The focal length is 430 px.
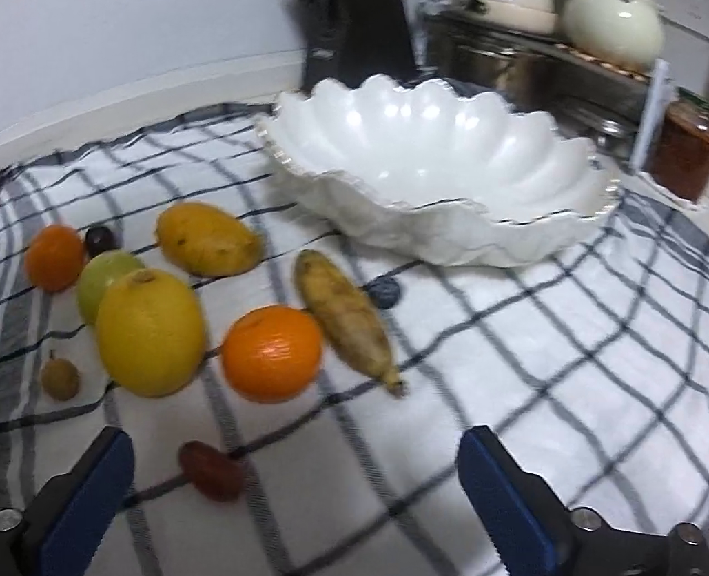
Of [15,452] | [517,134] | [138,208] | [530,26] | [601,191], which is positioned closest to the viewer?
[15,452]

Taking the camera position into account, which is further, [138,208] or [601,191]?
[138,208]

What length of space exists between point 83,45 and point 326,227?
1.340 ft

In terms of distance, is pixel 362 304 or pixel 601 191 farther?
pixel 601 191

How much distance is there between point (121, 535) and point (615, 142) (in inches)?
28.05

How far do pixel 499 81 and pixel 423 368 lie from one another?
532mm

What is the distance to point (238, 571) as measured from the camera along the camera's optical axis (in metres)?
0.134

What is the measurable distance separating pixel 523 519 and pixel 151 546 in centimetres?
14.6

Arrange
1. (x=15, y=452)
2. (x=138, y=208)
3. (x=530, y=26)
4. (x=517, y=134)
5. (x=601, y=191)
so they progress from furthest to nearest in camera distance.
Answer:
(x=530, y=26), (x=517, y=134), (x=138, y=208), (x=601, y=191), (x=15, y=452)

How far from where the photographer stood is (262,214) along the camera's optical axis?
319mm

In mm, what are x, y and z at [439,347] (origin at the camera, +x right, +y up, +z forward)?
(48, -32, 231)

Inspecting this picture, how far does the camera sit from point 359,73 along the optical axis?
0.531m

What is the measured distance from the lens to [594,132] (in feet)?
1.786

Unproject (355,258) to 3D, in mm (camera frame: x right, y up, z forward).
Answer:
(1, 20, 286)

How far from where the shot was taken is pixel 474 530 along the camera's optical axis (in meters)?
0.156

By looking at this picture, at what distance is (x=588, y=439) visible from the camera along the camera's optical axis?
19.1cm

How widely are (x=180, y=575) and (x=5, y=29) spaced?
0.569 m

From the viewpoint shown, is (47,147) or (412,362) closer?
(412,362)

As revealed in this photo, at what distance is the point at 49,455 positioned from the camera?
0.511 ft

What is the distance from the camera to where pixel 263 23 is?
51.9cm

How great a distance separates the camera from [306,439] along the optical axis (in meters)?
0.183

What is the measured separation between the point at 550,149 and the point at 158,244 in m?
0.351

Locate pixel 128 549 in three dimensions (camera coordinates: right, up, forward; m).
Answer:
(-0.089, -0.108, 0.132)
